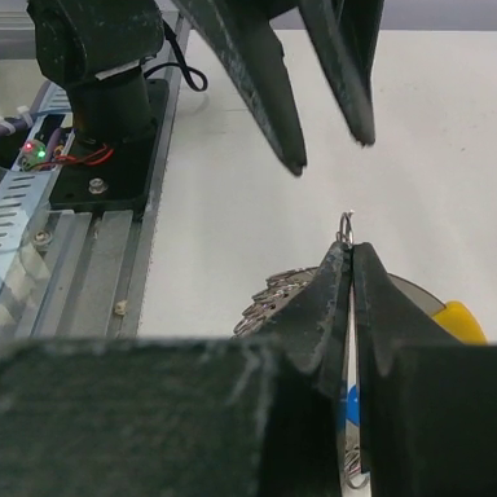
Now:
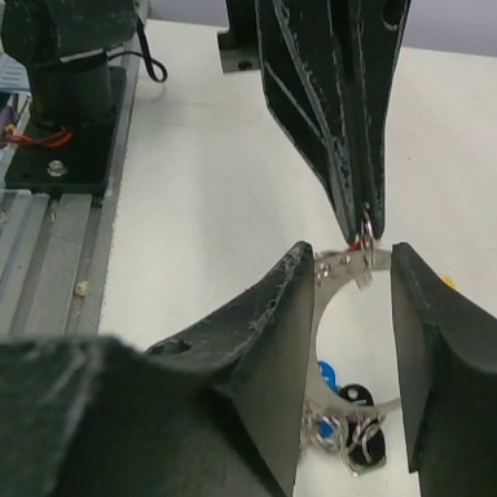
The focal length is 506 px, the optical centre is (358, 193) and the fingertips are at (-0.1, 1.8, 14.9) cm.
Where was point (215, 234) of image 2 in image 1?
[252, 243]
